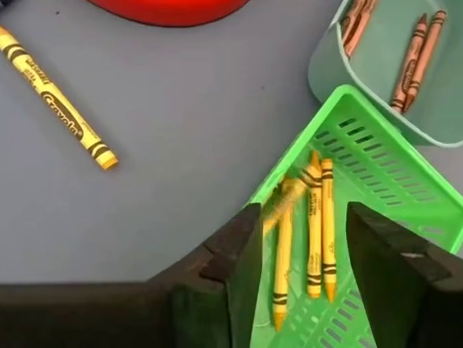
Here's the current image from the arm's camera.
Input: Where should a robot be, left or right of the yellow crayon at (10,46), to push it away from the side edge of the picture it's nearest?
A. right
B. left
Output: B
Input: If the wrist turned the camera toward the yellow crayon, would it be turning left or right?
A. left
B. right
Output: A
